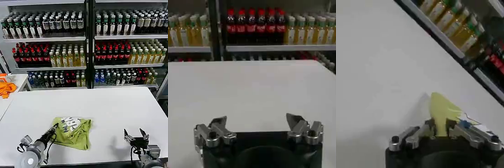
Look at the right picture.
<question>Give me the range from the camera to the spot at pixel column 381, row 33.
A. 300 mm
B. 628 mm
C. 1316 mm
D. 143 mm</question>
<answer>A.</answer>
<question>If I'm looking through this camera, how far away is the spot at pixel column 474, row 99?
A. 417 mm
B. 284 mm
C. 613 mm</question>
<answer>A.</answer>
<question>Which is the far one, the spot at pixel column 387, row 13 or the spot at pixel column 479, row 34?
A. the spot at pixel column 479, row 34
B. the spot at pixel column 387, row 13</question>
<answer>A.</answer>
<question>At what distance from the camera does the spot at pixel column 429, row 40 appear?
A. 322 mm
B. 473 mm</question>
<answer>B.</answer>
